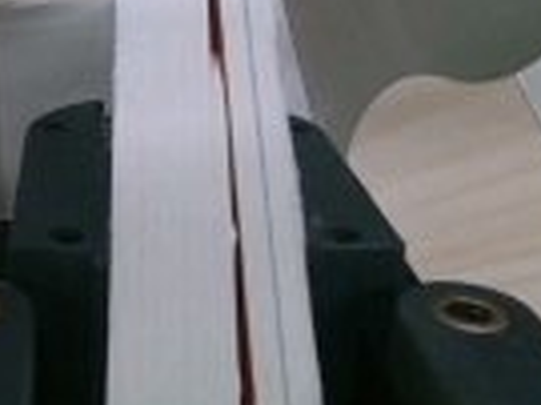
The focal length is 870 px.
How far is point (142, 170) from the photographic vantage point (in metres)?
0.08

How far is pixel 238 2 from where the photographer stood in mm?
94

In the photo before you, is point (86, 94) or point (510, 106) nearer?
point (86, 94)

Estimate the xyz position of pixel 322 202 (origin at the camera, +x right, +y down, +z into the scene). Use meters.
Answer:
(0.005, 0.000, 0.090)

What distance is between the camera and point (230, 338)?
74 mm

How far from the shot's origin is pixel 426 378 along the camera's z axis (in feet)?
0.24

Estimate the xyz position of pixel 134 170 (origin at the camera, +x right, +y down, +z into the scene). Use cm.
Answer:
(-1.3, -0.3, 8.1)

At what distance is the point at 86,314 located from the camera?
8.0 cm

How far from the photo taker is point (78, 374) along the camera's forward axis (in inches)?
3.16

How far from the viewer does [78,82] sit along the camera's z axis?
0.718ft

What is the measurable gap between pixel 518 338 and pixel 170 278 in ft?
0.10

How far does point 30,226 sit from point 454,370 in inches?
1.54

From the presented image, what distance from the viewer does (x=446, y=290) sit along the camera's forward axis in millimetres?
83

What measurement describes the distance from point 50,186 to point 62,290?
0.01 metres

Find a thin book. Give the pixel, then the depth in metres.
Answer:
[206,58], 0.089 metres
